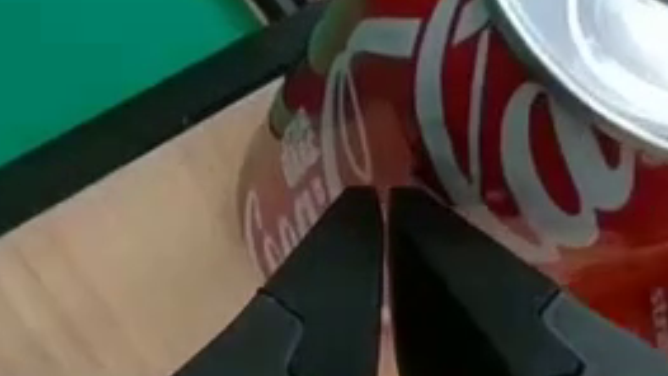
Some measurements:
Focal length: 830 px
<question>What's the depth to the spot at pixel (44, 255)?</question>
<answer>18.4 cm</answer>
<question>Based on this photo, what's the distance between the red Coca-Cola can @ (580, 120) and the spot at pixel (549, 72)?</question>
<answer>0.7 cm</answer>
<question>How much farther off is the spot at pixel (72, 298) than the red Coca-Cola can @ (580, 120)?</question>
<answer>9.2 cm</answer>
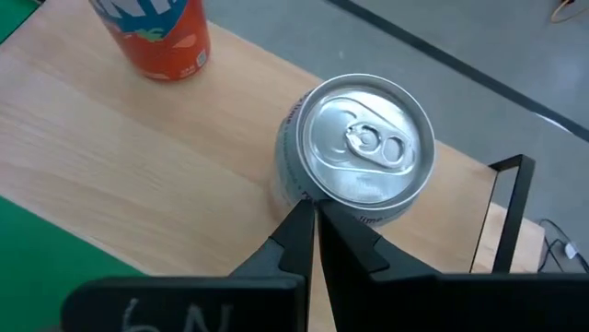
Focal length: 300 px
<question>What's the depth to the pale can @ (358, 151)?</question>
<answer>11.7 cm</answer>
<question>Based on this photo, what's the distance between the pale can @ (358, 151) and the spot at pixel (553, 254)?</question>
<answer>171.8 cm</answer>
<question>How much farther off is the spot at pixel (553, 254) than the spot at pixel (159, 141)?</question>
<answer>110.4 cm</answer>
